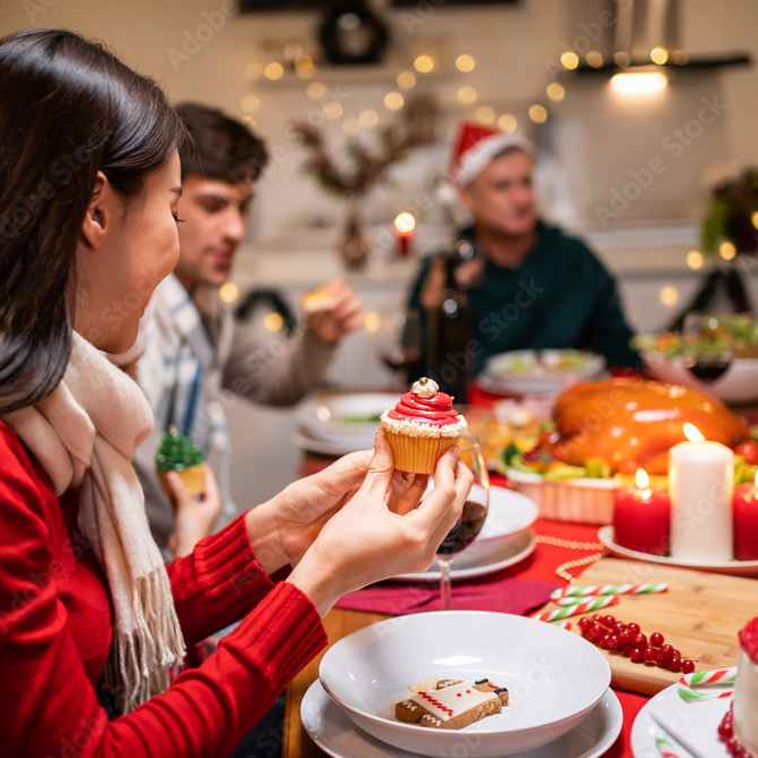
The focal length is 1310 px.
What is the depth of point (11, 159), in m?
1.122
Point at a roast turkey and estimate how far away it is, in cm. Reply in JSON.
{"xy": [636, 422], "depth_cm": 161.1}
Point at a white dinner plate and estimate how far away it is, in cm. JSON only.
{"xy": [711, 565], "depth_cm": 140.0}
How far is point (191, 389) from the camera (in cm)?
217.0
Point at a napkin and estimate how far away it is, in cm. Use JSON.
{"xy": [461, 597], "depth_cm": 137.5}
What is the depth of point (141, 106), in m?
1.199
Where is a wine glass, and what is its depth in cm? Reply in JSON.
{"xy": [467, 517], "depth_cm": 130.1}
